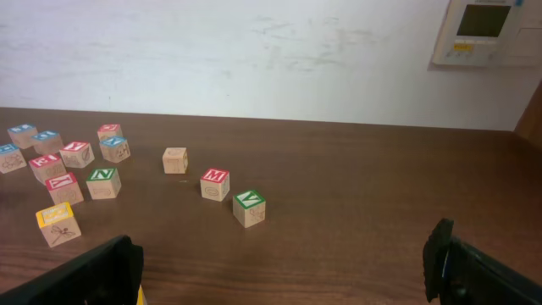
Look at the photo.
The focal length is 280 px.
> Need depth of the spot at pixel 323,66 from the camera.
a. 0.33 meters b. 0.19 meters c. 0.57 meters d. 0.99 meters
c.
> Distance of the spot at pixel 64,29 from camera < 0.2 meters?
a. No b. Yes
a.
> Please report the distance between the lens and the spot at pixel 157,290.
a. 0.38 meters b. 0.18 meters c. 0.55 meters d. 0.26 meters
d.
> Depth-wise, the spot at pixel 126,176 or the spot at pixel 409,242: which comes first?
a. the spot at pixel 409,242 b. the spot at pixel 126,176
a.
